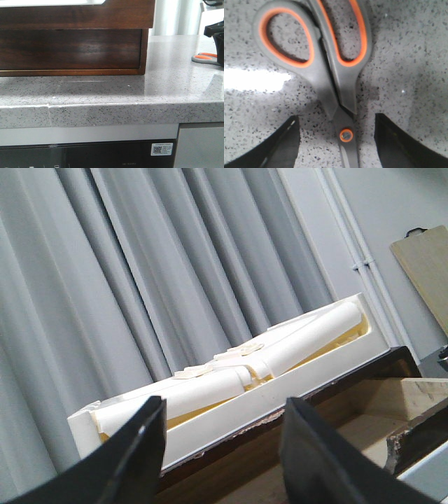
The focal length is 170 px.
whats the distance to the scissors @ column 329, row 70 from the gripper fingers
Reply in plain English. 4.2 centimeters from the fingertips.
